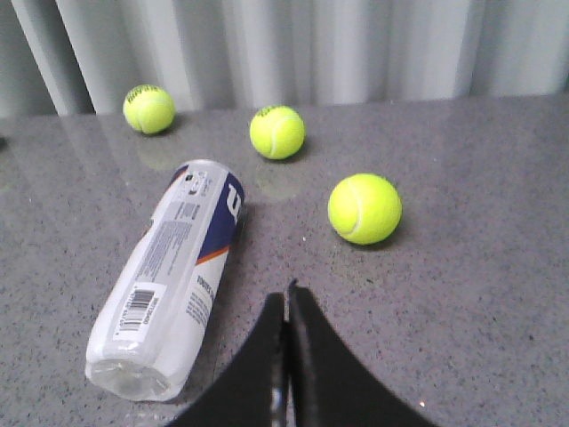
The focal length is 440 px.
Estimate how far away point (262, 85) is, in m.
0.680
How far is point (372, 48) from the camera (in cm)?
64.0
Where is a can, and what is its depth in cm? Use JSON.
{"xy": [148, 328], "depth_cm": 28.2}
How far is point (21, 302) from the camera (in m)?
0.396
